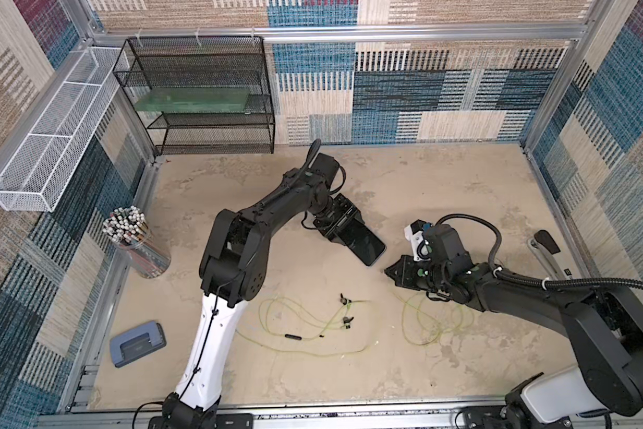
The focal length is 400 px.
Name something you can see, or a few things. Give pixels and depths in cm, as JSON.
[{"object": "black handled tool", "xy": [542, 242], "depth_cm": 96.1}, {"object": "black wire mesh shelf", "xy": [186, 91], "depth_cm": 108.5}, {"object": "green board on shelf", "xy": [164, 99], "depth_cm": 99.6}, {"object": "cup of coloured pencils", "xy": [148, 257], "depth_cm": 91.2}, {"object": "blue grey stapler", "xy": [146, 337], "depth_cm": 84.8}]
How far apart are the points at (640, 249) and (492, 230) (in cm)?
32.2
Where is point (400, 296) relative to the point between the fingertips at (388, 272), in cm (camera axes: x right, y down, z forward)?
3.1, 6.0, 1.0
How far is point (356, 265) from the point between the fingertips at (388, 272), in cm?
9.9
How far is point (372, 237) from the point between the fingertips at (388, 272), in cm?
10.0
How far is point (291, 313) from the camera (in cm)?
90.4
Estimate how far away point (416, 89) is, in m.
1.128
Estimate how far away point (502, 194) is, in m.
1.119
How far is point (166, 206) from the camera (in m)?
1.106
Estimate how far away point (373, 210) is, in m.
1.099
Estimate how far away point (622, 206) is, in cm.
89.3
